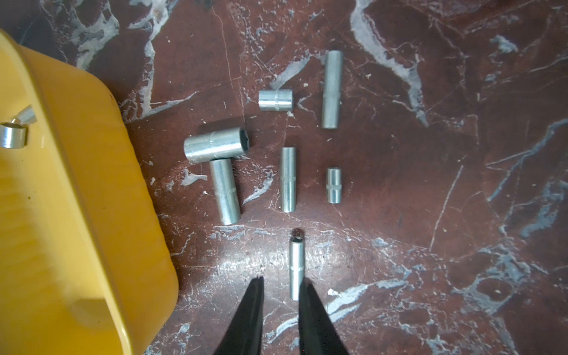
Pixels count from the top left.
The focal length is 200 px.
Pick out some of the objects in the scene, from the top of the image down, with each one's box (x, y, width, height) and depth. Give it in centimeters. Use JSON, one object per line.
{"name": "yellow plastic bin", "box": [0, 30, 178, 325], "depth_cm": 20.7}
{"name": "silver metal socket", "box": [321, 51, 22, 78], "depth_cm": 13.3}
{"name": "silver metal socket", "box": [258, 89, 35, 22], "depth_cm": 14.0}
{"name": "silver metal socket", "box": [184, 128, 66, 36], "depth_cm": 14.5}
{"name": "silver metal socket", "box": [280, 147, 16, 66], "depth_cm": 14.8}
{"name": "silver metal socket", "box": [209, 159, 32, 66], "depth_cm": 15.6}
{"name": "silver metal socket", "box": [326, 167, 16, 37], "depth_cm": 14.5}
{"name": "silver metal socket", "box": [289, 231, 16, 70], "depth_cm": 15.6}

